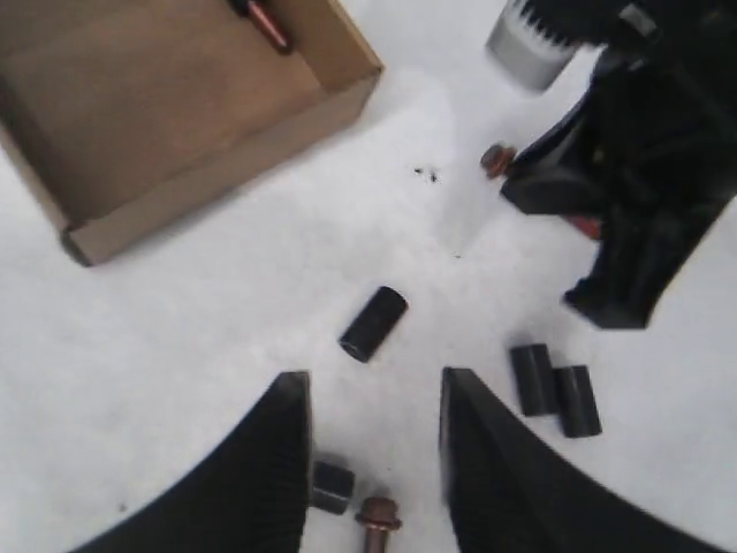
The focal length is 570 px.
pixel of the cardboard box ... (230, 161)
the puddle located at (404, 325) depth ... not in this picture
